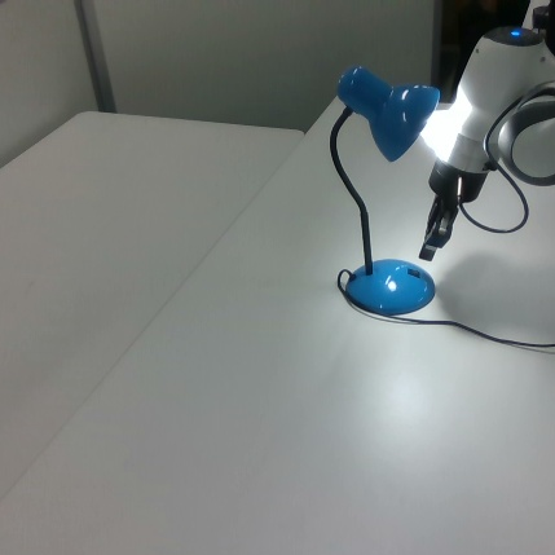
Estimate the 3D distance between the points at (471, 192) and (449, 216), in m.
0.047
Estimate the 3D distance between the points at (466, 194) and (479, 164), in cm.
5.4
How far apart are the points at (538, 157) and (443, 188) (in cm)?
19.6
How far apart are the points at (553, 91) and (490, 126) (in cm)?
9.2
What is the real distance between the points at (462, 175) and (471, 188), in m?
0.024
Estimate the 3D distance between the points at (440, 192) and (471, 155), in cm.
7.6
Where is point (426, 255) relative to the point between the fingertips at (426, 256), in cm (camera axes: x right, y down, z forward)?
-0.3, -0.1, -1.7
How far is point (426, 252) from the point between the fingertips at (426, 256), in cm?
2.2
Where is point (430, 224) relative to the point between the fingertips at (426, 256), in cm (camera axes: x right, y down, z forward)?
-0.4, -4.4, -5.8
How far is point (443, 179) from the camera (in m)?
1.092
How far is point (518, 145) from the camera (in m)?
0.926
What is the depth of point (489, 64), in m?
0.972
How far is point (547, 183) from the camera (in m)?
0.951
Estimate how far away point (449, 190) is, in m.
1.095
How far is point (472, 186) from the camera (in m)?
1.088
